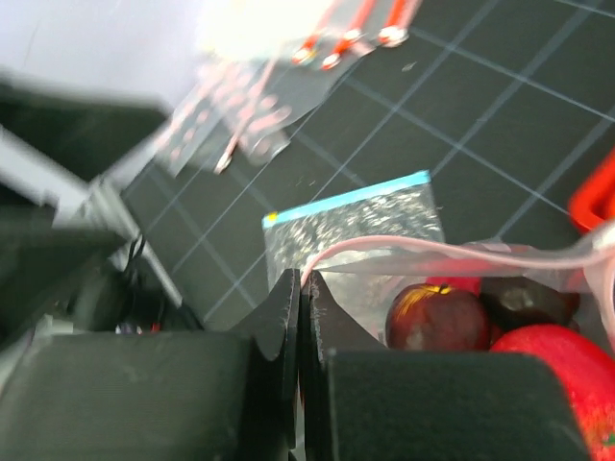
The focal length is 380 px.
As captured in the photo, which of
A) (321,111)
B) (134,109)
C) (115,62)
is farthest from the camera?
(115,62)

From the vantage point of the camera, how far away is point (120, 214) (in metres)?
0.681

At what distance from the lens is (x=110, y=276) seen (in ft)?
1.555

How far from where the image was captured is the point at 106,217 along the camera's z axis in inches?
27.42

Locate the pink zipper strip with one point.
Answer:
(392, 240)

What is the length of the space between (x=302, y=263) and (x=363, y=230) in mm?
92

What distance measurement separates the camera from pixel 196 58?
27.19 inches

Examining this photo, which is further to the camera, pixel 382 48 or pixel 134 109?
pixel 382 48

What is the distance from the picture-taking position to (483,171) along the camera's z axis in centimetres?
43.1

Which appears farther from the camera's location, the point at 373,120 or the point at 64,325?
the point at 373,120

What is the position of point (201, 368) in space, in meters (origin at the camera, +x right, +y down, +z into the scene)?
(-0.011, 0.014, 0.039)

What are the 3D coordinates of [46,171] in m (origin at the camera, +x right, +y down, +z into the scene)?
(-0.460, -0.103, 0.652)

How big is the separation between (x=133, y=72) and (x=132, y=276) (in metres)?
0.352

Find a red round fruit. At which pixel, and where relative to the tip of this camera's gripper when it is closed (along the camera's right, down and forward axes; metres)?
[437, 317], offset (0.106, 0.052, 0.152)

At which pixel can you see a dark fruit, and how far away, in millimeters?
(524, 303), 302 millimeters

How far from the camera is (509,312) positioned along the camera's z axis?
30.6 cm

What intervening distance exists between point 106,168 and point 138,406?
21.6 centimetres

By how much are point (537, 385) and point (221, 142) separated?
2.079 feet

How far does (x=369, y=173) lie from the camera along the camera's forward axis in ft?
1.617

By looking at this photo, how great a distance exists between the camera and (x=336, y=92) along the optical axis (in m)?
0.554
